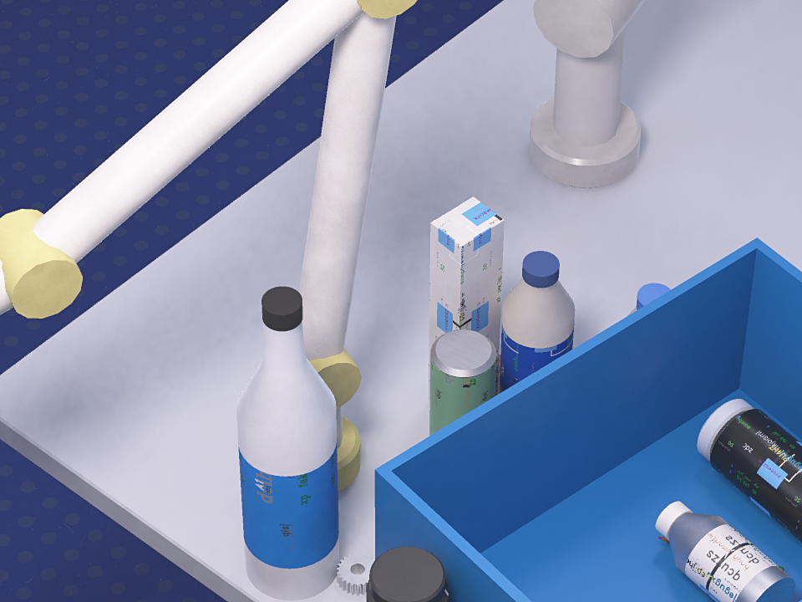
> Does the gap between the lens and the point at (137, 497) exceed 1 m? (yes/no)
yes
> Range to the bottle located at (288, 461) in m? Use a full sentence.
The range from the camera to the bottle located at (288, 461) is 2.12 m.
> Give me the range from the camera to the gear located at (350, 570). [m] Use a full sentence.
From where the picture was taken, the gear located at (350, 570) is about 2.24 m away.
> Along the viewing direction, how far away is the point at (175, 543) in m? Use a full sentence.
The estimated depth of the point at (175, 543) from the camera is 2.28 m.
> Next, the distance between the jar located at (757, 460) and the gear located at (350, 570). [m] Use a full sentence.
The Euclidean distance from the jar located at (757, 460) to the gear located at (350, 570) measures 0.34 m.
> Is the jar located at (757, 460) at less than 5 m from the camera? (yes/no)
yes
